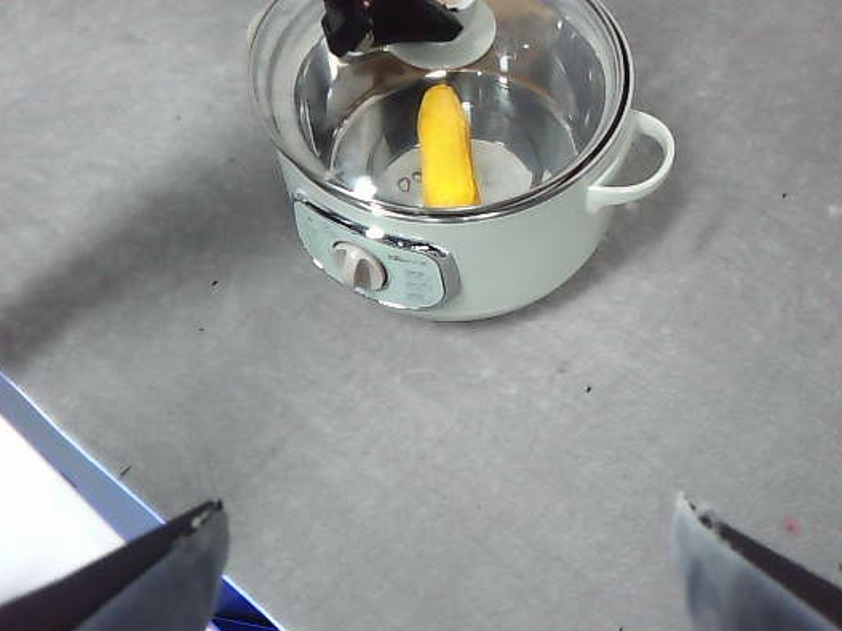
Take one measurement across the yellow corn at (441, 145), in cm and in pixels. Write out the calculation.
Physical span ≈ 3.7 cm
Endpoints: (419, 148), (470, 143)
Span in the image = √((470 − 419)² + (148 − 143)²) = 51 px
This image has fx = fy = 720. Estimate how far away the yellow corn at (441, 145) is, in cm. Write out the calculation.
Depth = focal length × physical span ÷ span in the image = 720 × 3.7 ÷ 51 = 52.2 cm
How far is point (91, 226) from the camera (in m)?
0.591
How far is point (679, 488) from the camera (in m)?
0.487
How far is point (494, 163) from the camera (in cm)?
57.3
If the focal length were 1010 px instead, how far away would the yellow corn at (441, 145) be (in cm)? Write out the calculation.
Depth = focal length × physical span ÷ span in the image = 1010 × 3.7 ÷ 51 = 73.3 cm
